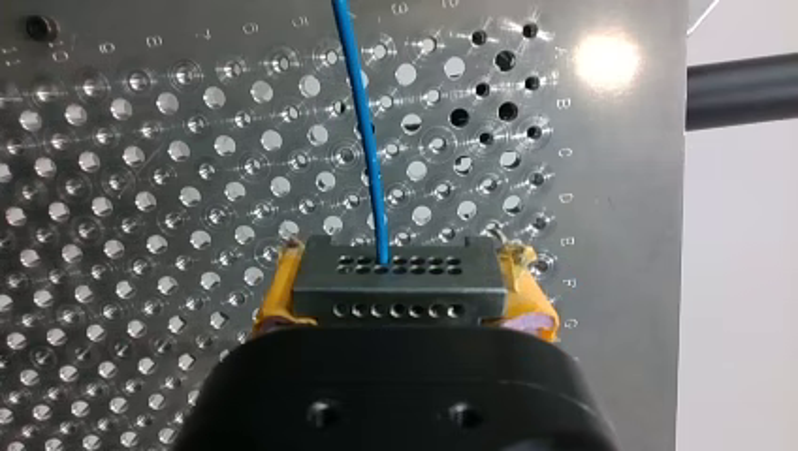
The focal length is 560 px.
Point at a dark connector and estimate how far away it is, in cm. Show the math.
Position in the image: (396, 275)
Endpoints: (294, 279), (503, 282)
Size in pixels = sqrt((503 - 294)^2 + (282 - 279)^2) = 209 px
Actual size: about 4.2 cm
Depth = focal length * actual size / size in pixels = 560 * 4.2 / 209 = 11.3 cm
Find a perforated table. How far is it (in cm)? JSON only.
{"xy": [113, 186], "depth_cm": 25.2}
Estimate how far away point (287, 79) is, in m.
0.237
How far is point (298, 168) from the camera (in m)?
0.249
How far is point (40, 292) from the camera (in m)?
0.267
